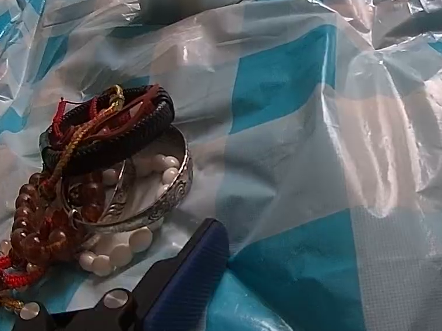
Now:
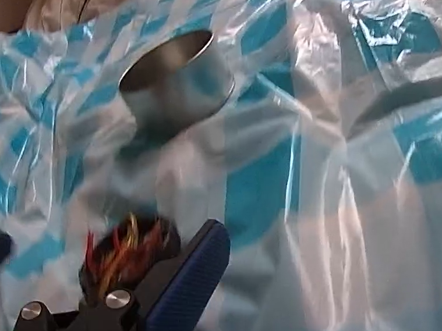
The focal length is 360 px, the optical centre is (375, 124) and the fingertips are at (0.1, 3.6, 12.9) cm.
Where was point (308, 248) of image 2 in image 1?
[347, 124]
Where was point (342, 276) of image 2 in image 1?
[386, 157]
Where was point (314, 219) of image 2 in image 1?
[350, 100]
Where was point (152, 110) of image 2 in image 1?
out of view
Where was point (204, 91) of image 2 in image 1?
out of view
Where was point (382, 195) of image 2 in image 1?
[427, 89]
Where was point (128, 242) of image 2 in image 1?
[112, 107]
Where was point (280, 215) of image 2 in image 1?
[315, 88]
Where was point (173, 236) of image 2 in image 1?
[167, 104]
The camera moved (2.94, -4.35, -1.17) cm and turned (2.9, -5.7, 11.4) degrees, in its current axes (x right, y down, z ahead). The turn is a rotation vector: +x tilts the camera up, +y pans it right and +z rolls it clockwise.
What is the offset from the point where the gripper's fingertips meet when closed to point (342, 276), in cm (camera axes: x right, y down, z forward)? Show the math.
Same point in image 1: (386, 157)
Lens distortion: too large to triangulate
Depth by eye ≈ 12.3 cm
Right of the camera ≈ -1.2 cm
Down from the camera ≈ 5.6 cm
Offset = (right, down, depth) − fingertips = (-1.2, 5.6, 12.3) − (0.1, 3.6, 12.9) = (-1.3, 2.0, -0.6) cm
Between the fingers? maybe
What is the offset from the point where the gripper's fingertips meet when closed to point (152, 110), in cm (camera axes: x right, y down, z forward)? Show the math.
Same point in image 1: out of view, so can't triangulate
Depth by eye ≈ 23.9 cm
Right of the camera ≈ -17.2 cm
Down from the camera ≈ -1.1 cm
Offset = (right, down, depth) − fingertips = (-17.2, -1.1, 23.9) − (0.1, 3.6, 12.9) = (-17.3, -4.7, 11.0) cm
Between the fingers? no
